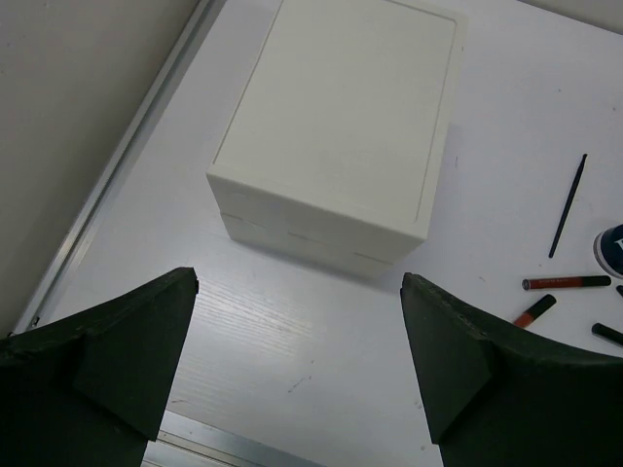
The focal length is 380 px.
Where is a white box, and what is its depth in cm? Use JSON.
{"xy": [323, 172], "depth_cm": 28.6}
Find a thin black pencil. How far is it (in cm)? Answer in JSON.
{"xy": [580, 169], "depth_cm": 49.8}
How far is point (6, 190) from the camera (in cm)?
36.9
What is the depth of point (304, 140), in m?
0.29
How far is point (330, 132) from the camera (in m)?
0.30
